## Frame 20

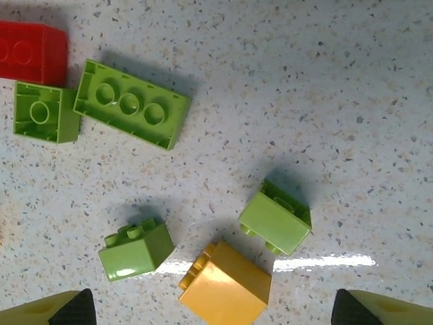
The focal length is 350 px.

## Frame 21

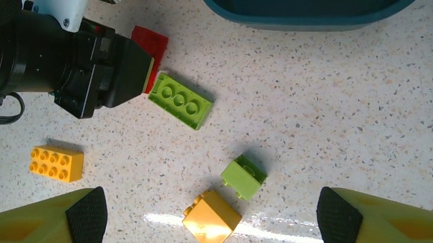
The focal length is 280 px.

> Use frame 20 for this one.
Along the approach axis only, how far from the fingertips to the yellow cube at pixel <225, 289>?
7.1 centimetres
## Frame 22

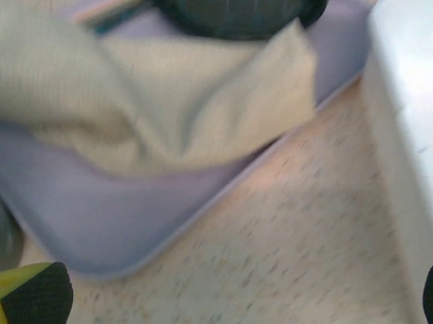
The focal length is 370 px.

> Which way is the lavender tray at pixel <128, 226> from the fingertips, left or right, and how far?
Left by 6.5 centimetres
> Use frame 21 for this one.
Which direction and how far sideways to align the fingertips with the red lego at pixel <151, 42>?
Left by 5.9 centimetres
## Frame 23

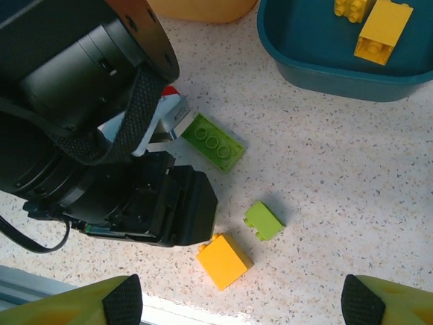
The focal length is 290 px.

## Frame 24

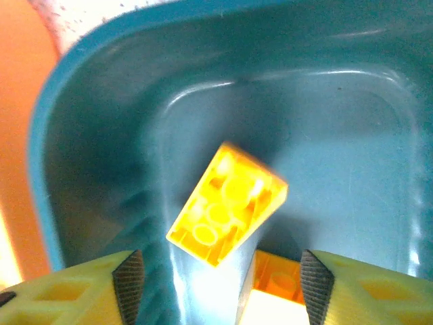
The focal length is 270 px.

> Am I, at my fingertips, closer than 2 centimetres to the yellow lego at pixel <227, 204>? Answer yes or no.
No
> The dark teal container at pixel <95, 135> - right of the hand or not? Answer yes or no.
No
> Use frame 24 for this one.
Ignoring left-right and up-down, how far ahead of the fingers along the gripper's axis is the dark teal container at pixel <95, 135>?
2.9 centimetres
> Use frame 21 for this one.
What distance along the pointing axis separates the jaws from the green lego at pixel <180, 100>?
18.5 centimetres
